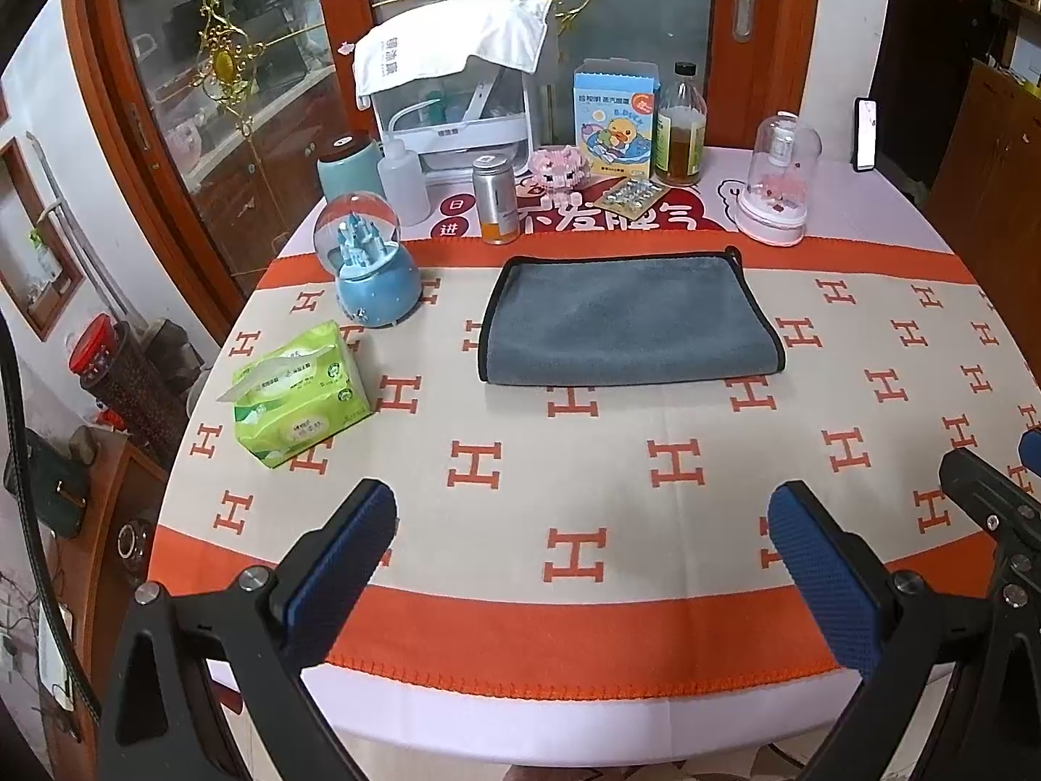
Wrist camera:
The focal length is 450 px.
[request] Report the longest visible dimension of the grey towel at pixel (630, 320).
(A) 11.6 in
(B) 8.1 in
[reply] A
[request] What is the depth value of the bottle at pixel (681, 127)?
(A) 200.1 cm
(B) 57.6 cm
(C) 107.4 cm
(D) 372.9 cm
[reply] B
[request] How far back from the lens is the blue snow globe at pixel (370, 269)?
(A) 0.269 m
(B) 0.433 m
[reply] B
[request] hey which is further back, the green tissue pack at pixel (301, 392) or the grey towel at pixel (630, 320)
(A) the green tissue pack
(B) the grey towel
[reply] B
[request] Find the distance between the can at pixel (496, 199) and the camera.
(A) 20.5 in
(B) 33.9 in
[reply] A
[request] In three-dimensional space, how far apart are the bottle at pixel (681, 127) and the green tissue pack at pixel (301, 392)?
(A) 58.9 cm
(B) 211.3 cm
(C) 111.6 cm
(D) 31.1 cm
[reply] A
